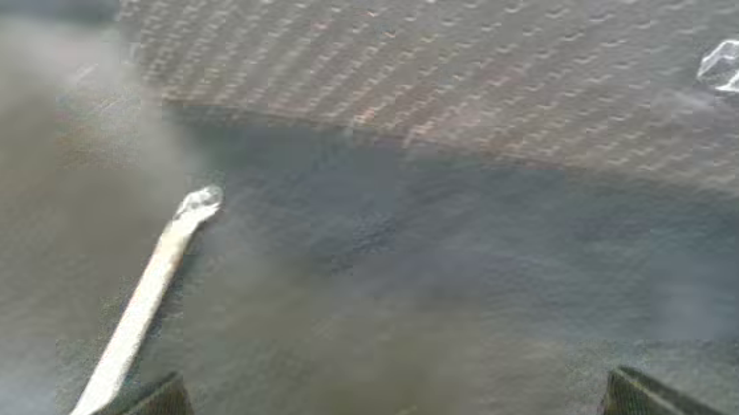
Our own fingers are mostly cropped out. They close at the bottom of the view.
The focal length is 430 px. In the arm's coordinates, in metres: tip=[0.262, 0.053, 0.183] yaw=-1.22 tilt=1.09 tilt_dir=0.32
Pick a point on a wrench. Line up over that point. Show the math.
Wrench: at (139, 316)
Going straight down, the gripper lands: below the picture
Offset right in the picture ~ -0.171 m
Offset up in the picture ~ 0.092 m
Picture right, in the arm's axes = (cos(yaw), sin(yaw)) = (cos(-1.22), sin(-1.22)) = (0.344, -0.939)
Picture up, in the arm's axes = (-sin(yaw), cos(yaw)) = (0.939, 0.344)
Move = offset right * picture right + offset up * picture up = -0.171 * (0.344, -0.939) + 0.092 * (0.939, 0.344) = (0.028, 0.192) m
New position = tip + move = (0.262, 0.053) + (0.028, 0.192) = (0.290, 0.245) m
Distance to move = sqrt(0.028**2 + 0.192**2) = 0.194 m
Lined up before the move (within 0.02 m)? 0.194 >= 0.02, so no
